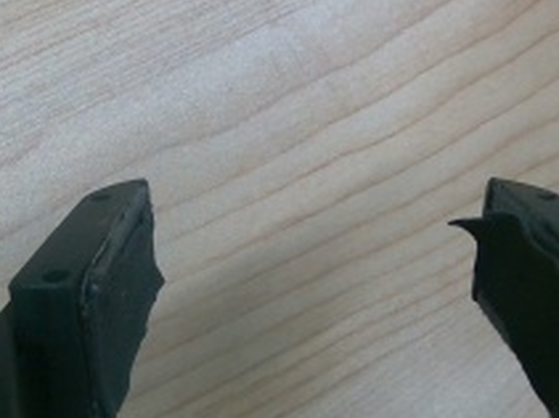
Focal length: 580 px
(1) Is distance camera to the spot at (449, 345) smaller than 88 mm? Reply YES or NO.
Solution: NO.
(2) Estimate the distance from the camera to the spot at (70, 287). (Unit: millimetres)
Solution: 72
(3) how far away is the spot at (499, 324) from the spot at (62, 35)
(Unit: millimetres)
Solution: 117
